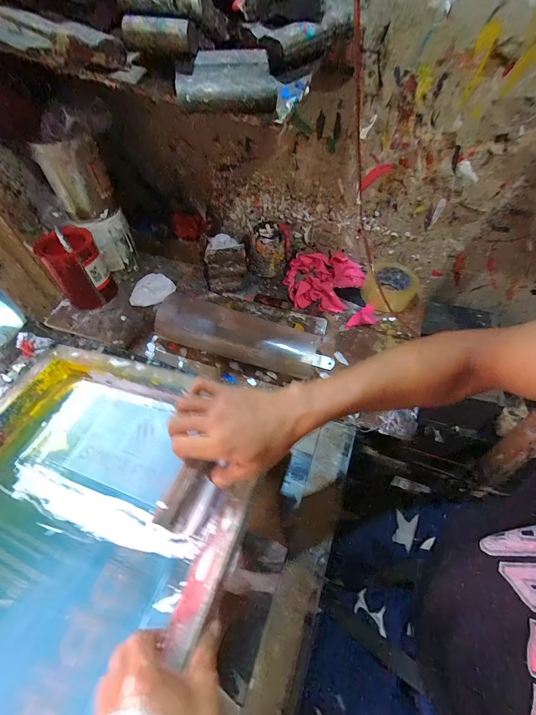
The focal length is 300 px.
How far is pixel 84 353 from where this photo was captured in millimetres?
527

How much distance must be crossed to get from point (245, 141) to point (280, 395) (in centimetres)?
51.9

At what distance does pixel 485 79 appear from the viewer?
39.9 centimetres

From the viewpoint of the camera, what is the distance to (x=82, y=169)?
0.55 meters

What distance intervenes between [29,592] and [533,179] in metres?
0.93

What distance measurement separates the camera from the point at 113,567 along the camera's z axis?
0.35m

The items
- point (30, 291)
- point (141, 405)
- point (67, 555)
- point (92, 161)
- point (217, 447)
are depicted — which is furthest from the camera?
point (30, 291)

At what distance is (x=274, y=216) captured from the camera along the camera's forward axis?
0.69 m

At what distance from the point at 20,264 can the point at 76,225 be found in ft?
0.54

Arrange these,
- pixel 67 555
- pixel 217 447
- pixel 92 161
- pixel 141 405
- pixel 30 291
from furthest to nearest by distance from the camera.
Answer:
pixel 30 291 → pixel 92 161 → pixel 141 405 → pixel 67 555 → pixel 217 447

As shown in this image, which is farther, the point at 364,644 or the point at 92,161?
the point at 92,161

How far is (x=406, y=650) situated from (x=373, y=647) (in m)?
0.04

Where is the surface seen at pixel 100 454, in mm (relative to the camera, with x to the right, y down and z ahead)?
(-249, 144, 446)

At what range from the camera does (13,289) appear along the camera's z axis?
66.9 cm

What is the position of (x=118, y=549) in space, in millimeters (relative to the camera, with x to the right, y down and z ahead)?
(-181, 233, 364)

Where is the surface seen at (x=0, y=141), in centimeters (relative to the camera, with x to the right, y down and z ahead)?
(-44.5, -35.8, 49.9)

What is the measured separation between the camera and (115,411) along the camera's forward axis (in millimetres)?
491

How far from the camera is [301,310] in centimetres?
66.0

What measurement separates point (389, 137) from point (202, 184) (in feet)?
1.27

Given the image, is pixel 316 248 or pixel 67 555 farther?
pixel 316 248

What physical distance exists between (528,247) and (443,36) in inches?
16.00

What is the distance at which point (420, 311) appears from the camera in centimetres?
65.6

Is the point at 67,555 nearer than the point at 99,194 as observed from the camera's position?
Yes
